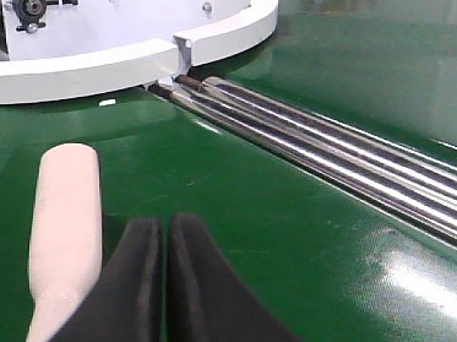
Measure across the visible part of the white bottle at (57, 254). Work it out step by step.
True size ≈ 3.8 cm
Endpoints: (29, 252), (100, 257)
Size in the image = √((100 - 29)² + (257 - 252)²) = 71 px
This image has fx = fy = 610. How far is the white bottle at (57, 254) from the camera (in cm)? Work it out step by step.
Distance = focal length · true size / size in the image = 610 · 3.8 / 71 = 32.6 cm
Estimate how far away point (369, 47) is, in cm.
77.8
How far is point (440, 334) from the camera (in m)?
0.327
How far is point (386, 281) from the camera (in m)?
0.366
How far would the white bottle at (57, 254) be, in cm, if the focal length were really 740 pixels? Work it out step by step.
Distance = focal length · true size / size in the image = 740 · 3.8 / 71 = 39.6 cm
